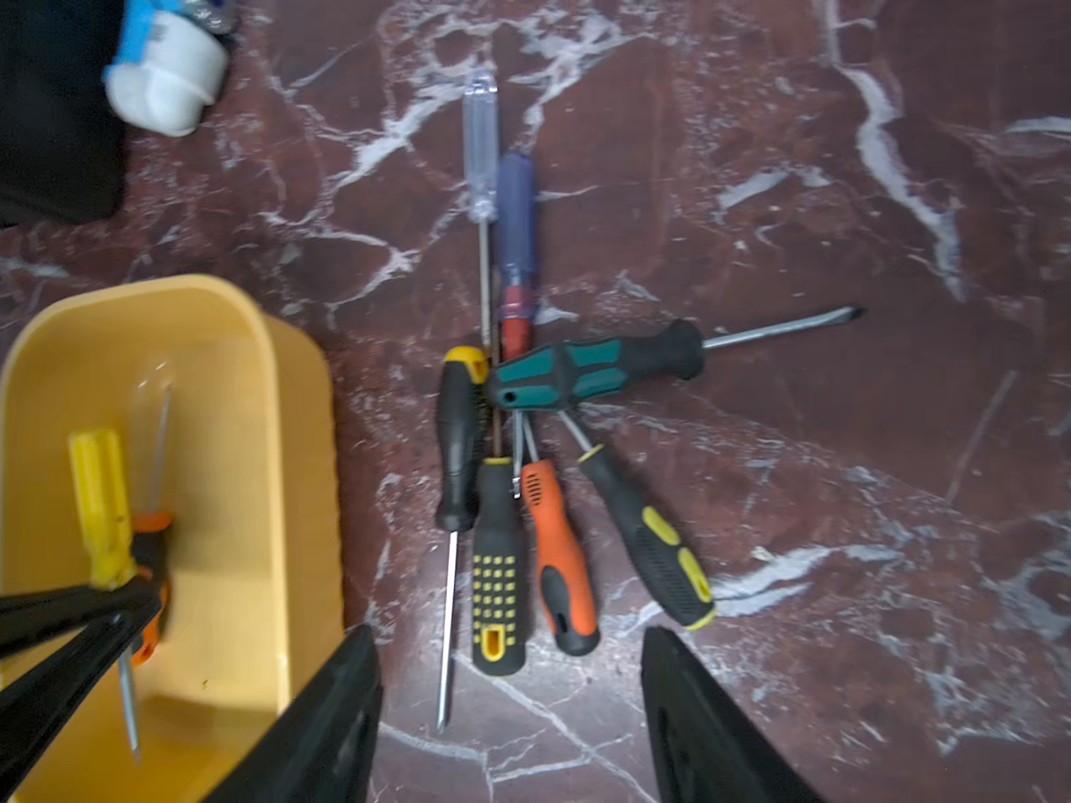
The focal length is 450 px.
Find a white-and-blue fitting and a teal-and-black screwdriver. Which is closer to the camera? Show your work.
White-and-blue fitting: pixel (167, 75), depth ~ 26.5 cm
Teal-and-black screwdriver: pixel (592, 372), depth ~ 20.2 cm
Compare the depths: 20.2 < 26.5
Answer: teal-and-black screwdriver
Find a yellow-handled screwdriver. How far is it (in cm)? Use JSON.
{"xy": [98, 500], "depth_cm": 19.8}
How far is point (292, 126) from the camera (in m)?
0.282
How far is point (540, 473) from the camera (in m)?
0.220
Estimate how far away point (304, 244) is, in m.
0.275
